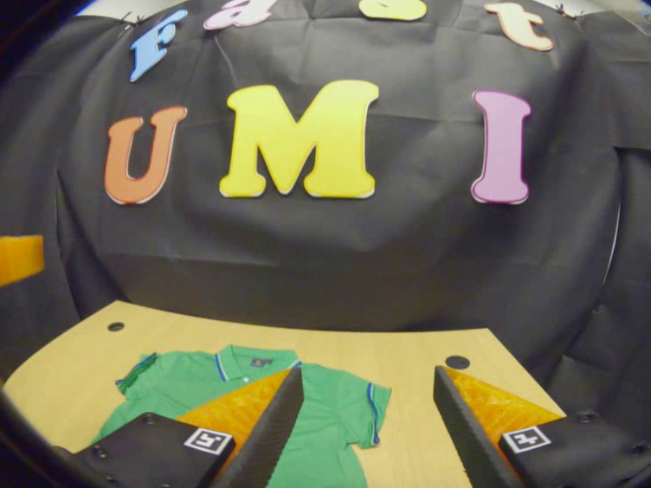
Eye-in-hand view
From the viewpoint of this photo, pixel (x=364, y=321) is 66.2 cm away.
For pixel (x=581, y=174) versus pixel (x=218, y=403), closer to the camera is pixel (x=218, y=403).
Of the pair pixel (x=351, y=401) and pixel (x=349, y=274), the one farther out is pixel (x=349, y=274).
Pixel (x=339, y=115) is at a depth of 57.0 cm.
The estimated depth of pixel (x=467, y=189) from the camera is 55.2 cm.
